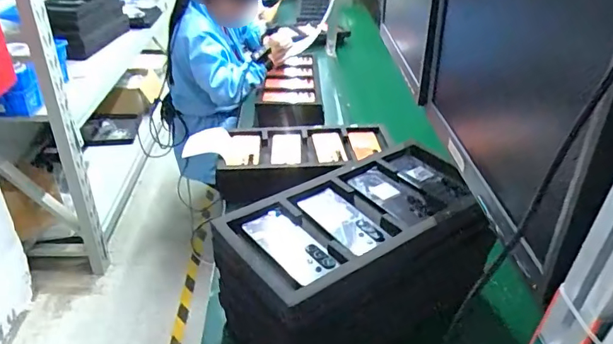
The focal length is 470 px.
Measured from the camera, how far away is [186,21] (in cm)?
151.1

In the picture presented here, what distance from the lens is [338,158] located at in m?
1.296

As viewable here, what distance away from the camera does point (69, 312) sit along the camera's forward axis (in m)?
1.734

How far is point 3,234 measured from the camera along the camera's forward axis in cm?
158.9

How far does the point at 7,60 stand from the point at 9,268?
2.622ft

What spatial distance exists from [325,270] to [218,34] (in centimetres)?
119.1

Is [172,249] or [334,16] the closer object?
[172,249]

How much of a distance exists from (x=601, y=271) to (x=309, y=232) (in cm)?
49.3

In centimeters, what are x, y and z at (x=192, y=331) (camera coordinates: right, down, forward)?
(-47.9, 66.6, 195.4)

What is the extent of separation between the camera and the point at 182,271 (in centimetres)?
200.5

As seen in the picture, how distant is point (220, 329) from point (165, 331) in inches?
37.38

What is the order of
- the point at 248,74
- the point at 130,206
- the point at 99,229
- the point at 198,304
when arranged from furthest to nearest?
the point at 130,206, the point at 198,304, the point at 99,229, the point at 248,74

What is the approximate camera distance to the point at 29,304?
1.734 metres

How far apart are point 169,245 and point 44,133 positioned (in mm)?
698

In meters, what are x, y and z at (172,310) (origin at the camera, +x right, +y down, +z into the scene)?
(-0.520, 0.537, 1.812)

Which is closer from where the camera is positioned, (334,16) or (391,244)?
(391,244)

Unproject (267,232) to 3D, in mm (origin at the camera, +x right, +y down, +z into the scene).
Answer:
(-64, 98, 755)

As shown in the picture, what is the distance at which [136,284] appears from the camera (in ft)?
6.287

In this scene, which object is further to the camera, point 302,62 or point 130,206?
point 130,206

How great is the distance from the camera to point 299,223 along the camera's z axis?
2.596 feet

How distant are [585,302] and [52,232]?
6.145ft

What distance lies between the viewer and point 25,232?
1780 mm

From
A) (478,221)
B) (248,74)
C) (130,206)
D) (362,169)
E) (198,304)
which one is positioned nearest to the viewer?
(478,221)
